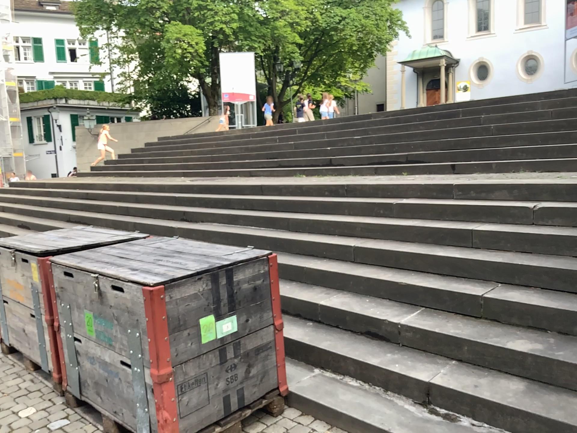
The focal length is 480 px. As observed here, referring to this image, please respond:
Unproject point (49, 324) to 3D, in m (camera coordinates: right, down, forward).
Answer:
(-1.61, 0.74, 3.31)

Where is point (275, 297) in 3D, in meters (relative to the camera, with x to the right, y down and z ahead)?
(-0.05, 0.46, 2.72)

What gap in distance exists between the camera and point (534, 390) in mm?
2383

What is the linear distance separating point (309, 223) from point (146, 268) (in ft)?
8.91

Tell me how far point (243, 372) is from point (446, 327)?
1.29 m

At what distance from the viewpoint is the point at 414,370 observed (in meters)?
2.73

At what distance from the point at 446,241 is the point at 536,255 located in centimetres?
73

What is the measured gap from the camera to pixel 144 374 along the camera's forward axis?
2426 mm

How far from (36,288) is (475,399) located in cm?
299

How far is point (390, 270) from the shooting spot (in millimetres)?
3777

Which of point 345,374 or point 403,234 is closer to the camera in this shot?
point 345,374

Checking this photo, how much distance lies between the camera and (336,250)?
431 centimetres

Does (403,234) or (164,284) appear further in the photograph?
(403,234)

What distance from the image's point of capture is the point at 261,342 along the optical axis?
8.84 ft

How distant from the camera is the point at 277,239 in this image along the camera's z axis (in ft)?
15.9

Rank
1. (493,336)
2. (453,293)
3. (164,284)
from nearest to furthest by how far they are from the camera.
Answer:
(164,284) < (493,336) < (453,293)

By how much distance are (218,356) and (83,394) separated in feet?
3.96

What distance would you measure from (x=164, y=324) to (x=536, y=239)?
2.65 meters

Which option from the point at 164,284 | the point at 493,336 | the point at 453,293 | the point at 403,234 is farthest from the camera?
the point at 403,234

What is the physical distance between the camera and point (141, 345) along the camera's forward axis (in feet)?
7.91

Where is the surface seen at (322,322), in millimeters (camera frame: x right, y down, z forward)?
(282, 770, 3514)

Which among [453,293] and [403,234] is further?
[403,234]

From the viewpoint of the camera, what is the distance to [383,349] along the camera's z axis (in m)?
3.02
